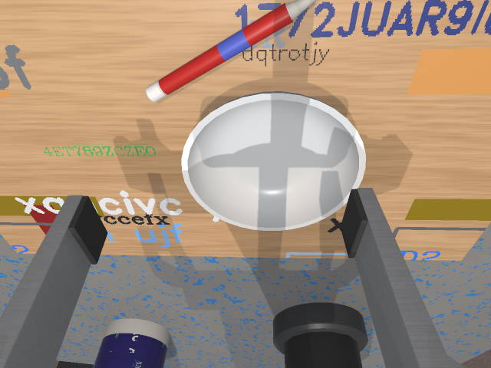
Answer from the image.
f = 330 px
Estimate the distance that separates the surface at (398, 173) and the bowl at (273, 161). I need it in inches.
2.8 in

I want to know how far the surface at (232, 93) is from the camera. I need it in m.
0.156 m

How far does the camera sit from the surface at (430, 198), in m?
0.200 m

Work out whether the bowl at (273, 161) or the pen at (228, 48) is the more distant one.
the bowl

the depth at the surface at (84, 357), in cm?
43.4 cm

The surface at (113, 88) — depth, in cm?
15.7 cm

